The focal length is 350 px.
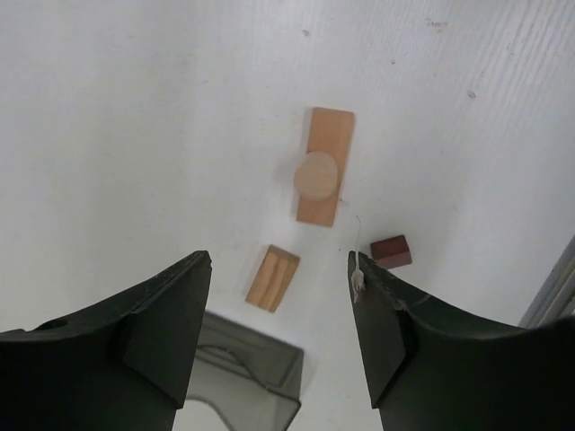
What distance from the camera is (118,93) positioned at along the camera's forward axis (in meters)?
0.28

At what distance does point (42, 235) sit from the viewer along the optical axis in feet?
1.13

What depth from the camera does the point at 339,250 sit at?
30.6cm

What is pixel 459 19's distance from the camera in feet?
0.74

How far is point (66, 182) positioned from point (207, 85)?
0.16 meters

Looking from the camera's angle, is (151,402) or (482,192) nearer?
(151,402)

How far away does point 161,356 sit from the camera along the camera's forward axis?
0.10m

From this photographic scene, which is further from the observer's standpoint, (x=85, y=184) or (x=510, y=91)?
(x=85, y=184)

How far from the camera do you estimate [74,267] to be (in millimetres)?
354

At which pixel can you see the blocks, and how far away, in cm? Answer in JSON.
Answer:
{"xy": [279, 262], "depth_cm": 30.2}

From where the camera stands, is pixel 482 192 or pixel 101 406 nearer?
pixel 101 406

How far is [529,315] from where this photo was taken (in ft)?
1.00

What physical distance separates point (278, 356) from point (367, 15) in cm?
31.1

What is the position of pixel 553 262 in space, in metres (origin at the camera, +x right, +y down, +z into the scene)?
(0.215, 0.034, 0.283)

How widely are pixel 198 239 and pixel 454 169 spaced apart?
0.730 feet

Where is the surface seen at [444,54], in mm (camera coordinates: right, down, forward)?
(104, -113, 236)

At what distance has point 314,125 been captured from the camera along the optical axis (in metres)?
0.26

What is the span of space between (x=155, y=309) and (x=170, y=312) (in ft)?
0.04
